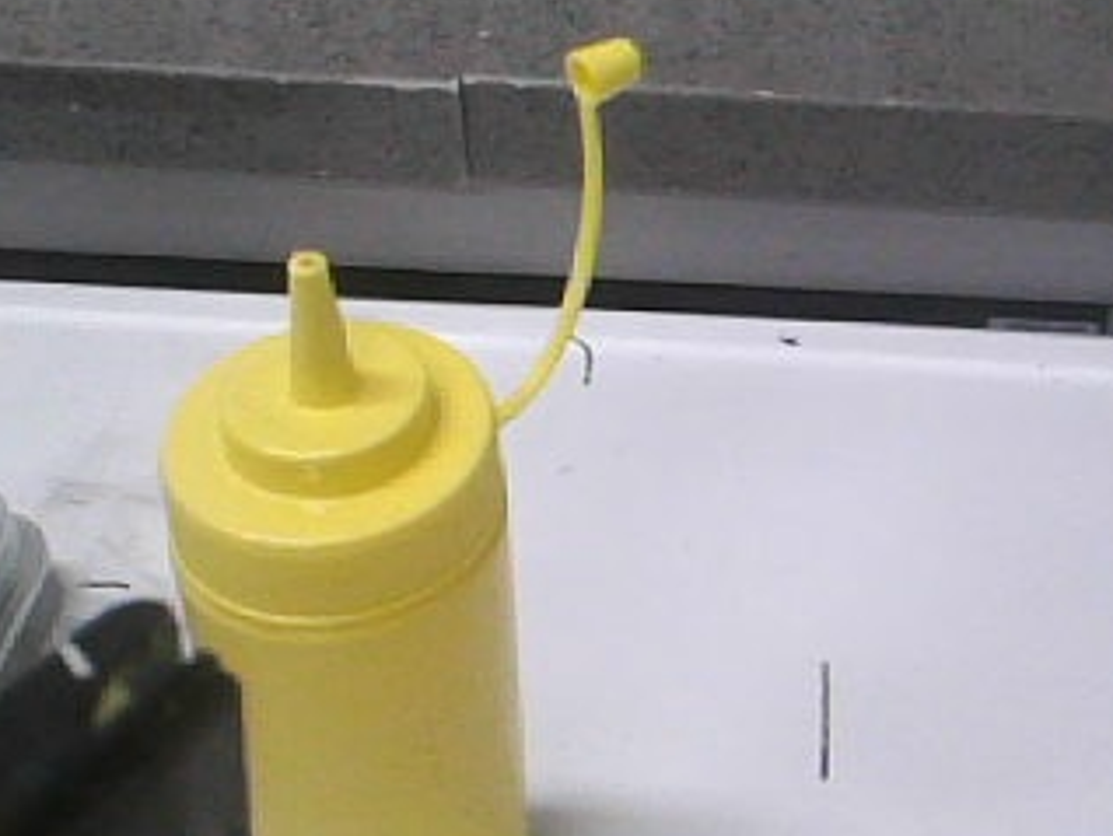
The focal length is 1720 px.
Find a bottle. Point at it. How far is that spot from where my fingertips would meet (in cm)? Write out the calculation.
Where the fingertips would meet: at (752, 712), depth ≈ 11.7 cm
Bottle: at (334, 456), depth ≈ 29.5 cm
Forward = object depth - fingertip depth = 29.5 - 11.7 = 17.8 cm
Right of the fingertips ≈ -6.7 cm
Down from the fingertips ≈ 0.5 cm
Distance = sqrt(forward^2 + right^2 + down^2) = sqrt(17.8^2 + (-6.7)^2 + 0.5^2) = 19.0 cm
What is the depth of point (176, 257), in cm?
59.9
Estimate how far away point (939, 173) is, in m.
0.547
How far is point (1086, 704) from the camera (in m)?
0.469
